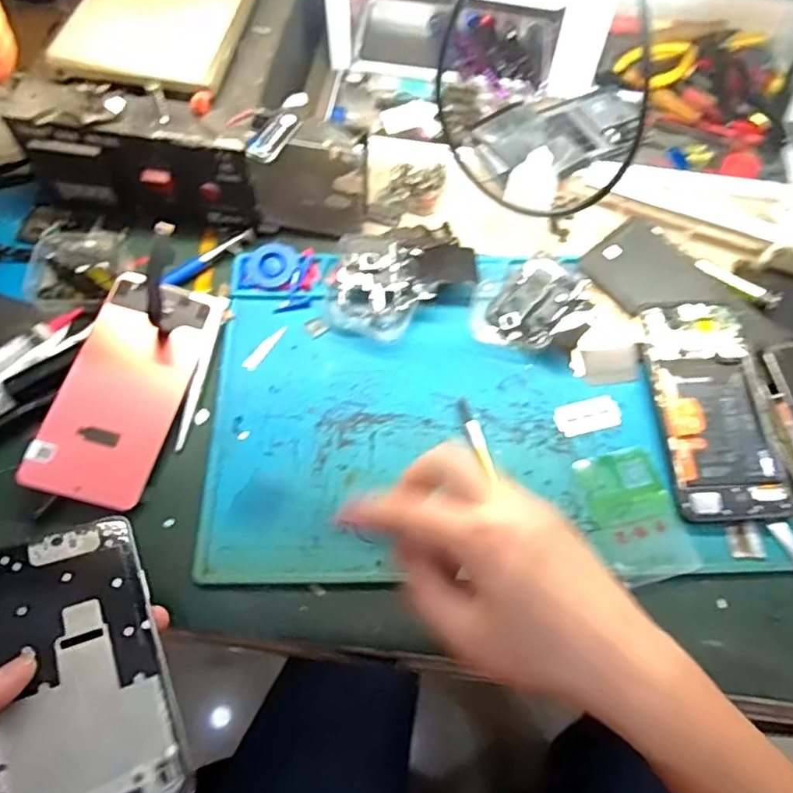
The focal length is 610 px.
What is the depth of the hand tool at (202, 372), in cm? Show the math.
Opposite edges: (196, 291), (181, 451)
True size across the line of sight: about 11.1 cm
Apparent size = sqrt((196 - 181)^2 + (451 - 291)^2) = 161 px
Distance = focal length * true size / apparent size = 610 * 11.1 / 161 = 42.1 cm
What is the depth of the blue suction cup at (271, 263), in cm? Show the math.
Opposite edges: (235, 264), (298, 264)
True size across the line of sight: about 4.6 cm
Apparent size = 298 - 235 = 63 px
Distance = focal length * true size / apparent size = 610 * 4.6 / 63 = 44.5 cm
